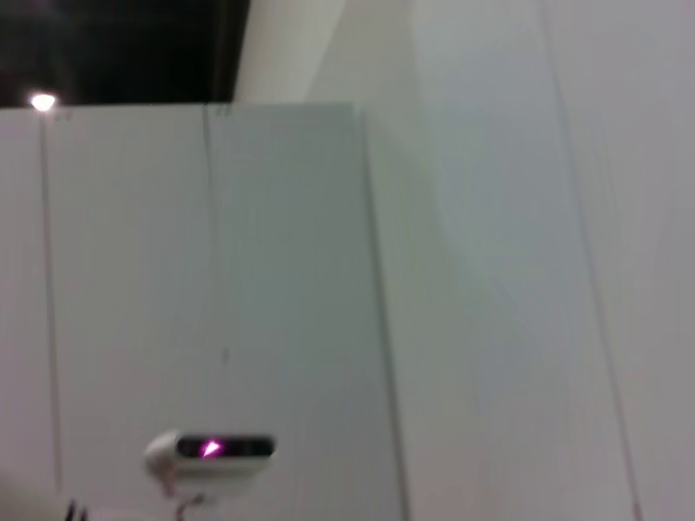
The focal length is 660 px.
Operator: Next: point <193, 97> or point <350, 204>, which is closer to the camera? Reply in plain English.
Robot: Point <350, 204> is closest.
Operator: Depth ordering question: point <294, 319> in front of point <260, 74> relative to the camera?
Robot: Yes.
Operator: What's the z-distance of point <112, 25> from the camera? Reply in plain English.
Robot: Around 4.04 metres.
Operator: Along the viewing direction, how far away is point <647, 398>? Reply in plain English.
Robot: I'd say 0.65 metres.
